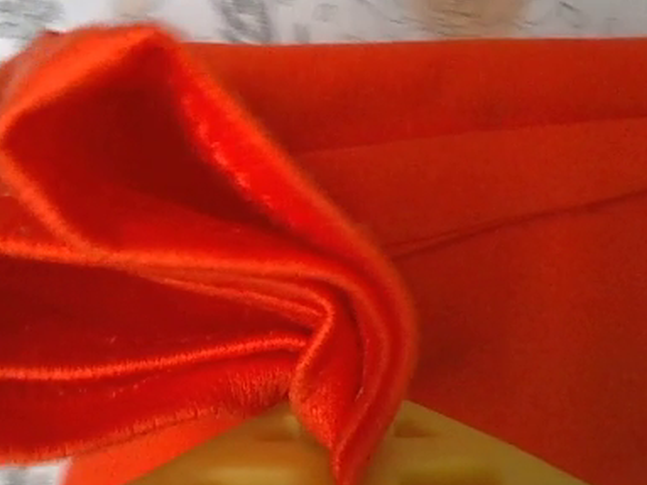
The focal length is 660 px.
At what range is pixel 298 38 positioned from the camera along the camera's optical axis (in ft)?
0.640

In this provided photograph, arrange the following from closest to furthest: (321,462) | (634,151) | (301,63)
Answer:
(321,462) < (301,63) < (634,151)

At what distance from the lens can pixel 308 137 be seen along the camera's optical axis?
189 millimetres

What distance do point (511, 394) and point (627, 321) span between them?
46 millimetres

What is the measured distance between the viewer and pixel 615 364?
0.216 metres

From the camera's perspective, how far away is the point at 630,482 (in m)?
0.225

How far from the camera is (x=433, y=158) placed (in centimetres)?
19.5

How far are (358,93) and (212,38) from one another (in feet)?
0.152

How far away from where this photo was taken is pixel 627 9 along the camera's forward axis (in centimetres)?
21.5

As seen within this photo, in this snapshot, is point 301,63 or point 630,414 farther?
point 630,414

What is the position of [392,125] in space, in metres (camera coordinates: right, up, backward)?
(0.021, 0.035, -0.194)

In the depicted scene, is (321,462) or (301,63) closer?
(321,462)

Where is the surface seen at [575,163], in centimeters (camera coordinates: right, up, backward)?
(7.9, 2.5, -20.3)

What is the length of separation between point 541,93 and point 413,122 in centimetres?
4.3

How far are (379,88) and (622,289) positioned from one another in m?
0.104

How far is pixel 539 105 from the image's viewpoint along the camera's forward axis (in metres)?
0.202

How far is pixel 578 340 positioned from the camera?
0.212 metres

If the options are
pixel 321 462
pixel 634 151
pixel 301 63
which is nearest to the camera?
pixel 321 462

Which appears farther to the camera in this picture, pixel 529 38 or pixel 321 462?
pixel 529 38

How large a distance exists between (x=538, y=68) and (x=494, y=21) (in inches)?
0.86

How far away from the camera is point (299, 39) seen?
0.195 metres

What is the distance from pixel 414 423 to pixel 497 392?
134 millimetres

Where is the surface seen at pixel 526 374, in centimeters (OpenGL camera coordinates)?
(6.4, -4.1, -21.0)
